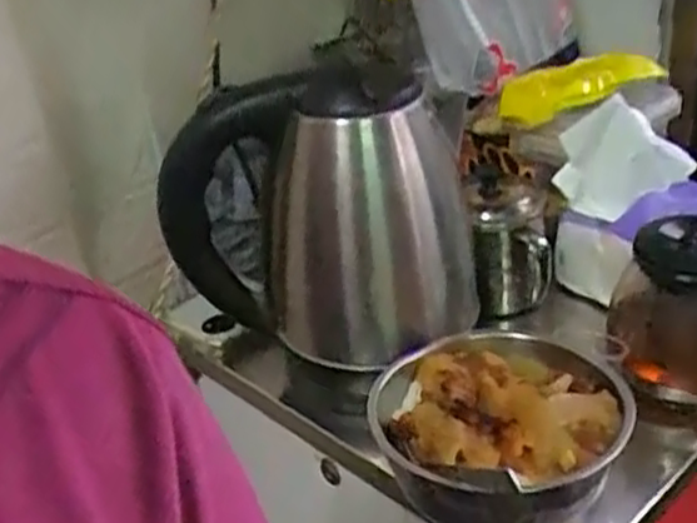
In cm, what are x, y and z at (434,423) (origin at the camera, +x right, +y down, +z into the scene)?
(5.4, 10.2, 54.4)

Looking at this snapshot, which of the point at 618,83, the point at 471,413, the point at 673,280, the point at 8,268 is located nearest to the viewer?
the point at 8,268

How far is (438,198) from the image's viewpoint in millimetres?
626

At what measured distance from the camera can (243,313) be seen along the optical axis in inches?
26.82

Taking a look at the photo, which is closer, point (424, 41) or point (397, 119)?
point (397, 119)

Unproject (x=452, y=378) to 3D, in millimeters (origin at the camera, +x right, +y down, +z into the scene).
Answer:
(69, 77, 570)

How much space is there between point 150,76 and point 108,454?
590 mm

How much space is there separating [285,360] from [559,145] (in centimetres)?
30.0

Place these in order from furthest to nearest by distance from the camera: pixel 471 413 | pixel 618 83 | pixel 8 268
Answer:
pixel 618 83, pixel 471 413, pixel 8 268

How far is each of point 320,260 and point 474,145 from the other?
25.6 cm

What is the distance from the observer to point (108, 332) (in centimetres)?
23.9

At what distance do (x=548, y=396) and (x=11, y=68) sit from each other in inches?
19.50

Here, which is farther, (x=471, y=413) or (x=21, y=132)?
(x=21, y=132)

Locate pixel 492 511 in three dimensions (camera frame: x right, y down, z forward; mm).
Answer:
(86, 148, 512)

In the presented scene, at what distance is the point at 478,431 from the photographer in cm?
52.0

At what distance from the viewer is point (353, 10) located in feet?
2.83

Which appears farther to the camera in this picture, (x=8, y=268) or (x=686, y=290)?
(x=686, y=290)

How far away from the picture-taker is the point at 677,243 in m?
0.60

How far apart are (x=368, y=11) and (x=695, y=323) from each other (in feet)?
1.42

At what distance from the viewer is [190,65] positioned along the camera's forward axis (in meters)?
0.74

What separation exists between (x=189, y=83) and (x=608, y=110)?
0.36 meters

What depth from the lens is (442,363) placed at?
0.59 m

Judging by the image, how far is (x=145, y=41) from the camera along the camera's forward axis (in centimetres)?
74.4
